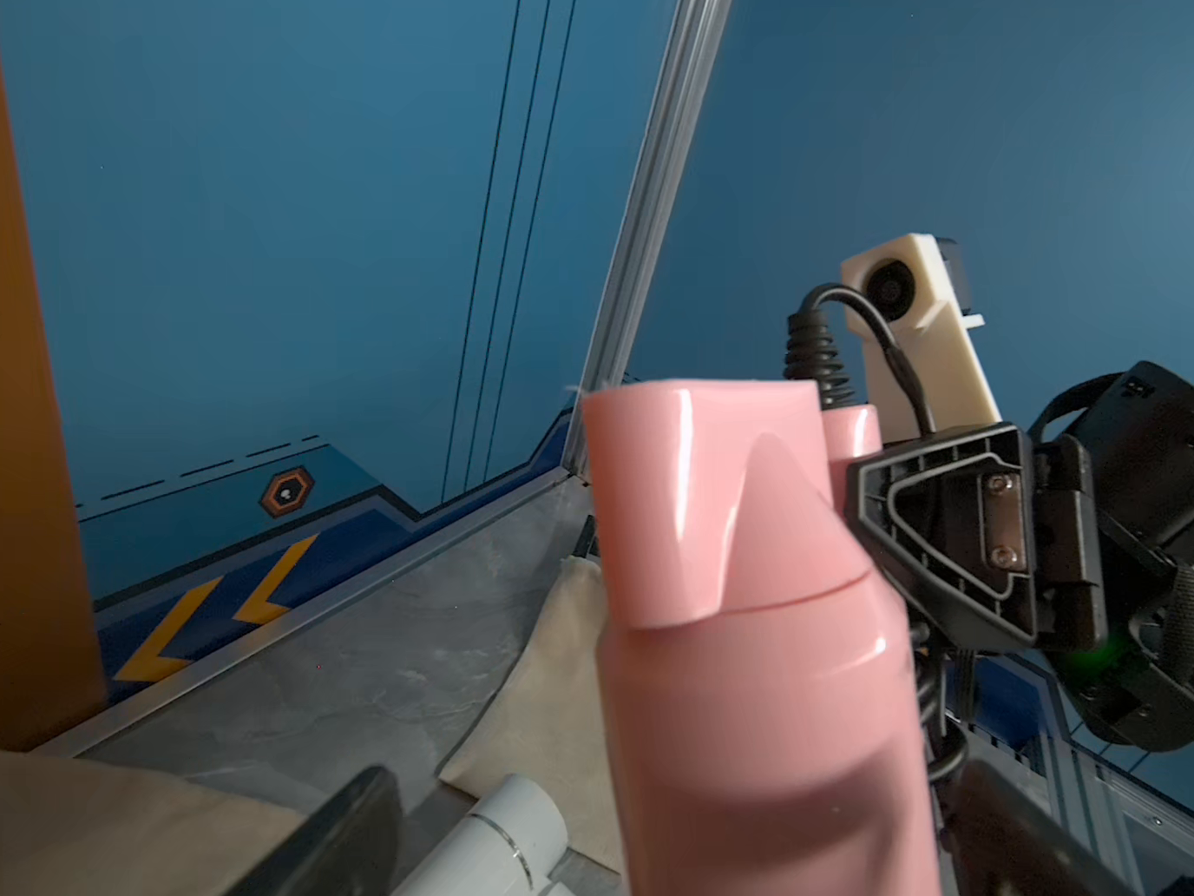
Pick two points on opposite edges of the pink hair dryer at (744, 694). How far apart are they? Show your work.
Actual span ≈ 5.6 cm
Edge pixels: (604, 711), (912, 674)
Span in pixels = √((912 − 604)² + (711 − 674)²) = 310 px
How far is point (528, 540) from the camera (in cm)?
72.6
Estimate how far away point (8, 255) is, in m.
0.29
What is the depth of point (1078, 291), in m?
0.61
